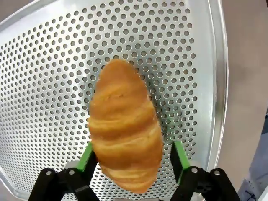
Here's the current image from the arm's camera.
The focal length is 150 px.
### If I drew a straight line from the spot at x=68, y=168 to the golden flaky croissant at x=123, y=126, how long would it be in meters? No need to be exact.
0.05

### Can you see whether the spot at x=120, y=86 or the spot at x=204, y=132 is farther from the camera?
spot at x=204, y=132

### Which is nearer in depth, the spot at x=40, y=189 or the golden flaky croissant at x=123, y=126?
spot at x=40, y=189

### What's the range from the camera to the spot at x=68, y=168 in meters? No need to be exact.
0.09

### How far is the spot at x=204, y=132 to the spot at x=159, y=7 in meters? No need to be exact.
0.13

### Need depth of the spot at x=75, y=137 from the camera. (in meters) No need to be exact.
0.16

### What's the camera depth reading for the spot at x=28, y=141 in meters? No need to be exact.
0.17

